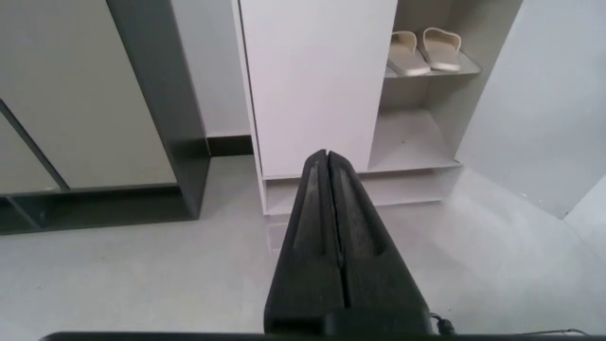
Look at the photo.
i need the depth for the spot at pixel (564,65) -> 50.2 centimeters
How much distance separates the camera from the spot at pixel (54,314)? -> 63.0 centimeters
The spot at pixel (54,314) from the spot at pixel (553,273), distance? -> 108.6 centimeters
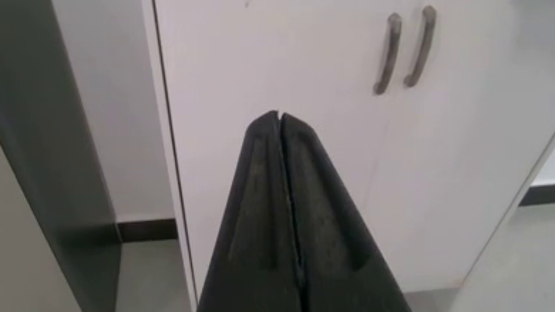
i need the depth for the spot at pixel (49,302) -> 71.4 centimeters
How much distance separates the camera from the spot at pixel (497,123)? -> 57.9 centimeters
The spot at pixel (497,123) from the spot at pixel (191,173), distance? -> 37.3 centimeters
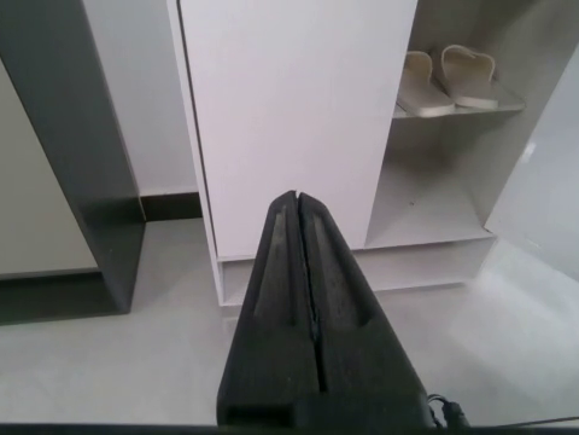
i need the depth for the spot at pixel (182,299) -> 73.7 centimeters
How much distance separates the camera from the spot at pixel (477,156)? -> 72.1 centimeters
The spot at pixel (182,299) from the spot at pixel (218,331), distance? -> 10.2 centimeters
